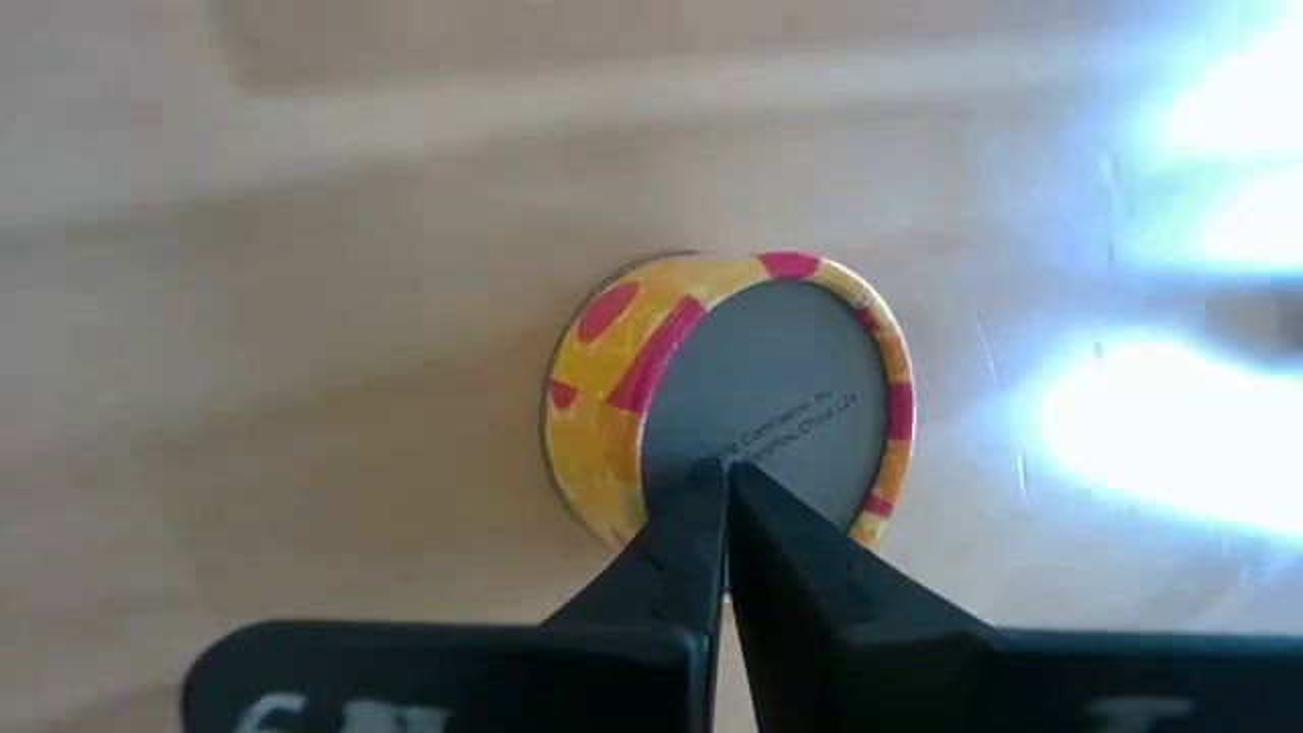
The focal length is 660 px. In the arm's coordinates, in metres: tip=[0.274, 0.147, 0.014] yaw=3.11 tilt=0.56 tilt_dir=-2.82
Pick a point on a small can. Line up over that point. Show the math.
Small can: pixel (729, 357)
Where the gripper would land: (655, 457)
Gap right in the picture ≈ 0.002 m
Gap up in the picture ≈ 0.022 m
Picture right, in the arm's axes = (cos(yaw), sin(yaw)) = (cos(3.11), sin(3.11)) = (-1.000, 0.032)
Picture up, in the arm's axes = (-sin(yaw), cos(yaw)) = (-0.032, -1.000)
Move = gap right · picture right + gap up · picture up = 0.002 · (-1.000, 0.032) + 0.022 · (-0.032, -1.000) = (-0.003, -0.022) m
Target = tip + move = (0.274, 0.147) + (-0.003, -0.022) = (0.271, 0.125) m
Distance to move = √((-0.003)² + (-0.022)²) = 0.022 m
Already lined up (within 0.02 m)? 0.022 ≥ 0.02, so no
